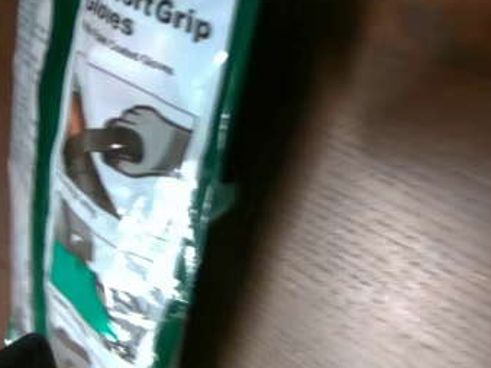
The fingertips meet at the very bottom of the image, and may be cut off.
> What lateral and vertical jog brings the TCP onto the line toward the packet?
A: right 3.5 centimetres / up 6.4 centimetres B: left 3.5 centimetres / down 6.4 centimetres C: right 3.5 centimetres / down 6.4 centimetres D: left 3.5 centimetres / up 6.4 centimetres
D
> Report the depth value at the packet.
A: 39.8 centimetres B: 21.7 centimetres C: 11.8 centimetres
C
